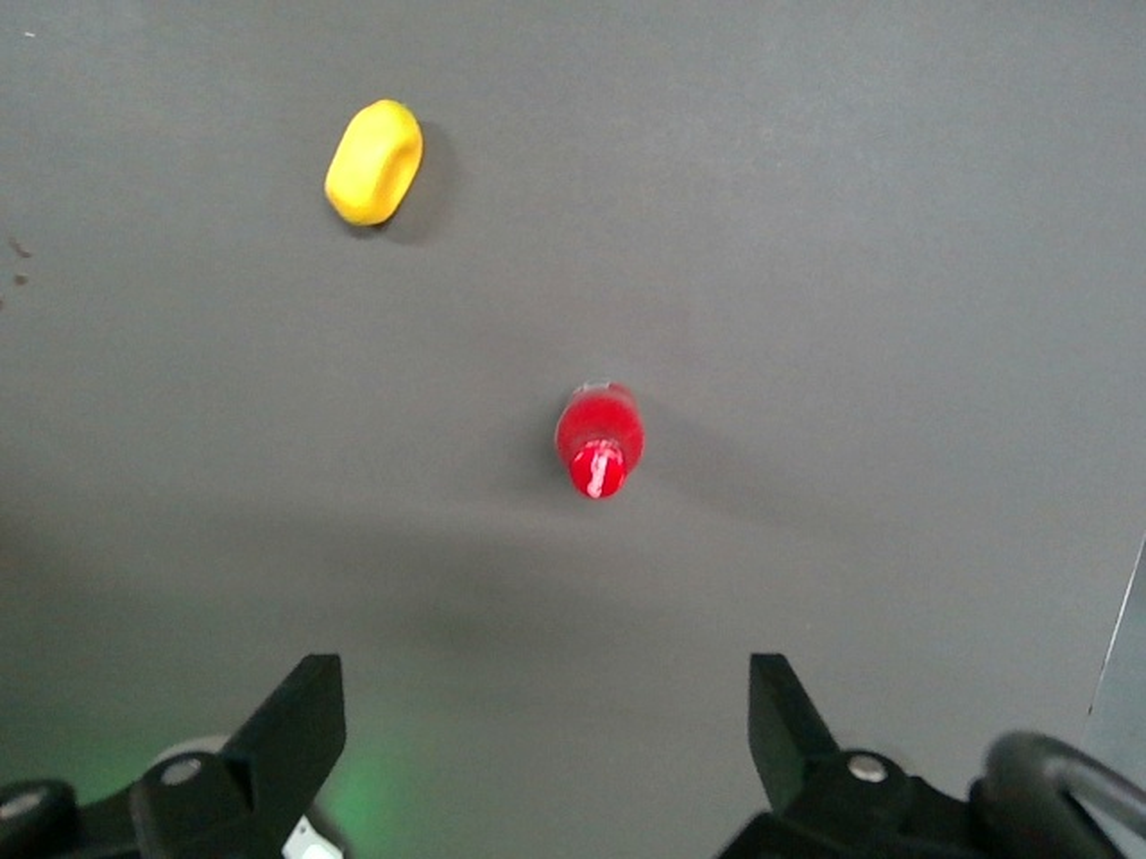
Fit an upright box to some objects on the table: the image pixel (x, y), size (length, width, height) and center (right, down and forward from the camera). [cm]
- red plastic bottle: [600, 433], [4.7, 3.9, 18.8], [1.6, -0.4, 41.6] cm
- yellow plastic object: [376, 160], [7.8, 4.4, 4.7], [-12.8, -17.5, 46.1] cm

